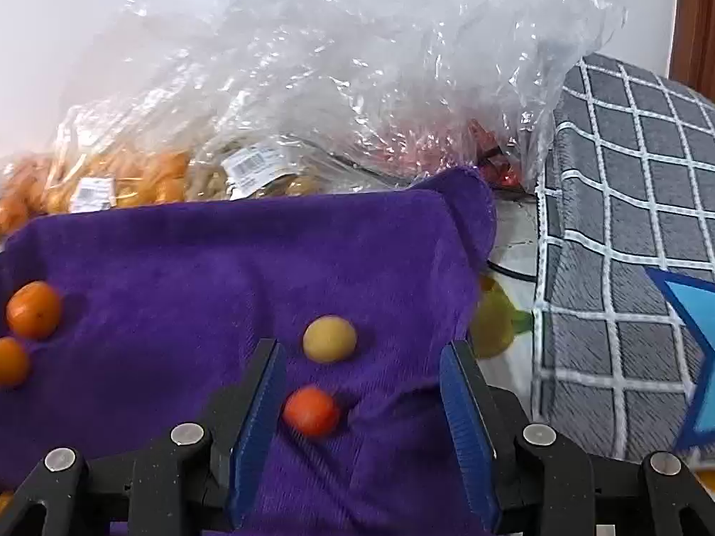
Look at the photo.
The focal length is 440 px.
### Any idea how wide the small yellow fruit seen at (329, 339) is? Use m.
0.027 meters

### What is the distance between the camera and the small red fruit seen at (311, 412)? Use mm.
About 172 millimeters.

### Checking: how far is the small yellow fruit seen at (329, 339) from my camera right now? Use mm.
Maybe 204 millimeters.

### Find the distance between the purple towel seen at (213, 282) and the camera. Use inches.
That's 10.4 inches.

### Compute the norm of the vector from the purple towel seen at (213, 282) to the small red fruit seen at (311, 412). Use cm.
Roughly 12.6 centimeters.

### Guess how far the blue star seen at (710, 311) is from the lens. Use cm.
I'd say 18.5 centimeters.

